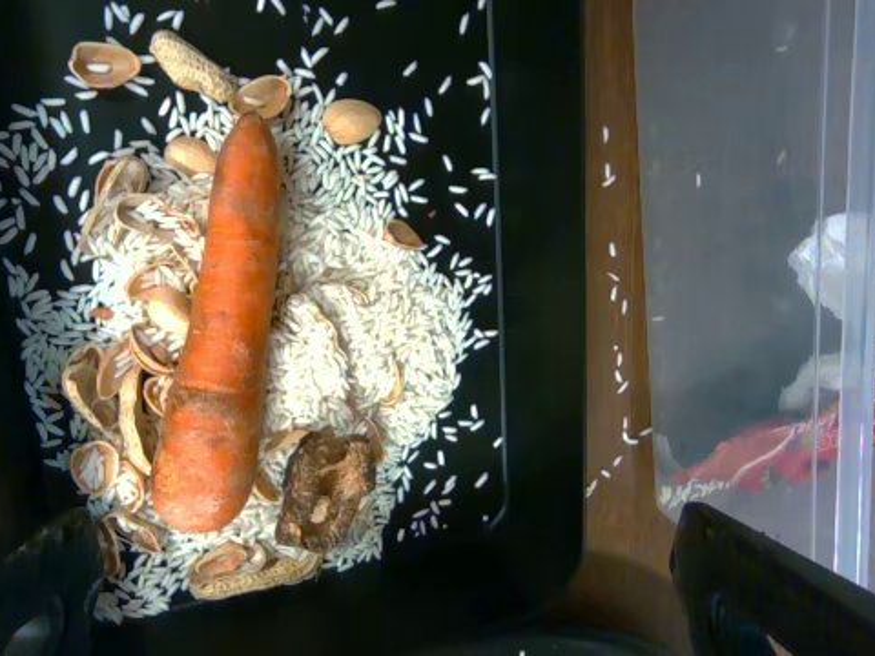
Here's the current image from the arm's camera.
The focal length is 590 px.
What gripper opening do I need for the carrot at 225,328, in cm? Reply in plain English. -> Probably around 2.4 centimeters.
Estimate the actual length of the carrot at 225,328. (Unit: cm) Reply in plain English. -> It measures roughly 12.5 centimeters.
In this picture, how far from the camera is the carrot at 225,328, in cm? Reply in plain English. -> Somewhere near 17.7 centimeters.
